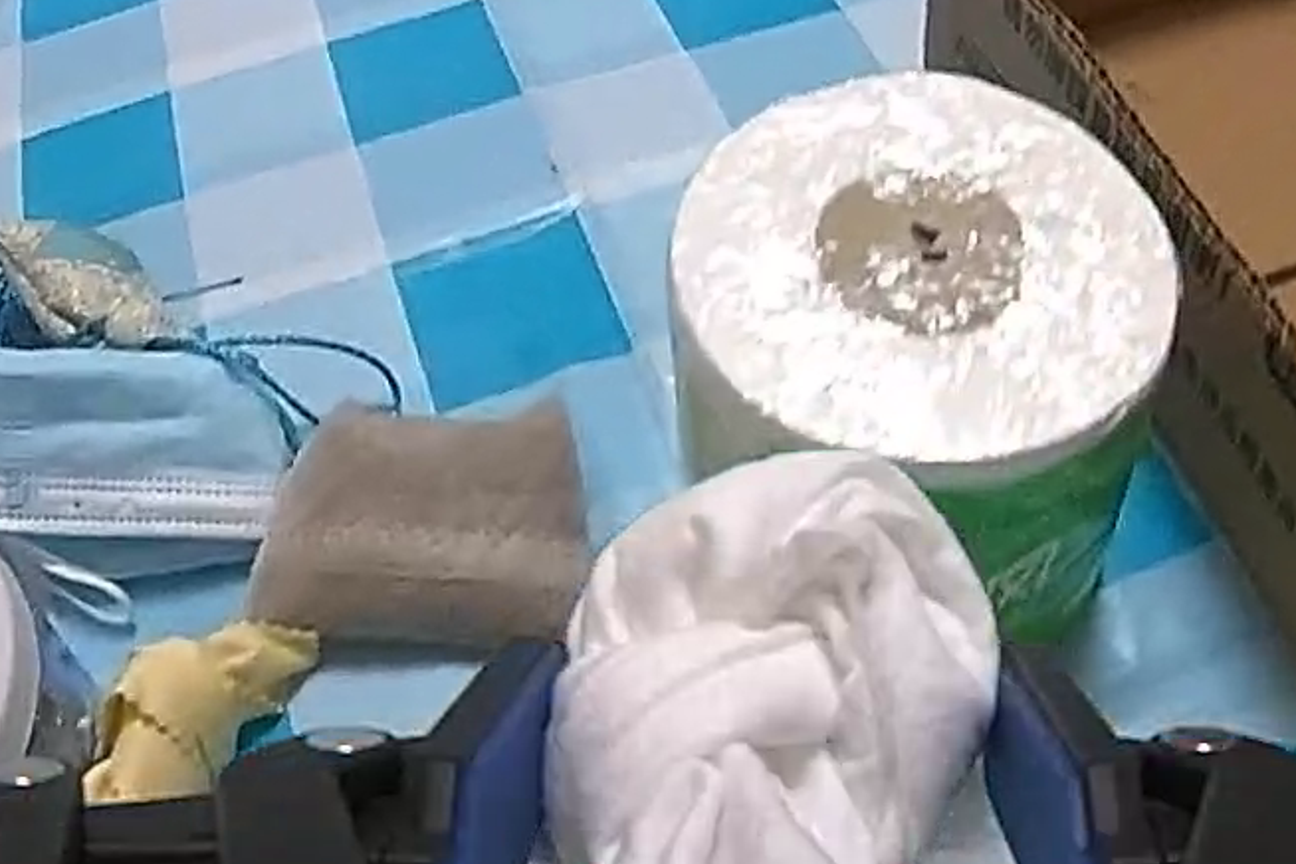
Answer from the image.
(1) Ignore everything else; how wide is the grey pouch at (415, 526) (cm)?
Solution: 5.3
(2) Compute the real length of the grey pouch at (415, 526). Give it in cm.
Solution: 7.7
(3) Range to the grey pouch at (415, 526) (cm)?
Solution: 33.1
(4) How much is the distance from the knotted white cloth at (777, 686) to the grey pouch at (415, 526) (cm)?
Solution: 21.3
